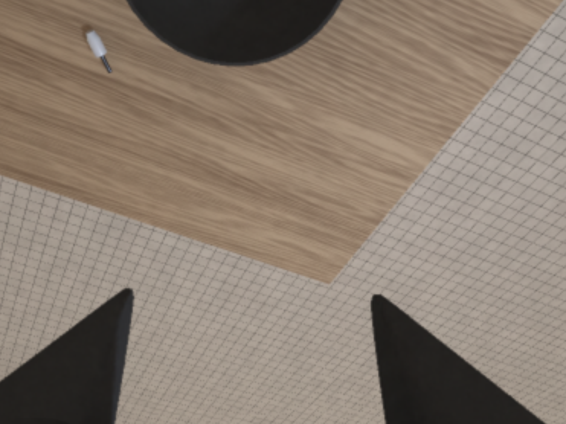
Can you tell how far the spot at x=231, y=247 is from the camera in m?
The spot at x=231, y=247 sits about 0.63 meters away.

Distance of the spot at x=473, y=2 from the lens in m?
Close to 0.46 meters.

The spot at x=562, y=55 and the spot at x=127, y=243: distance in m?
1.44 meters or so.

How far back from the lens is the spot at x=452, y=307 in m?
2.20 meters or so.

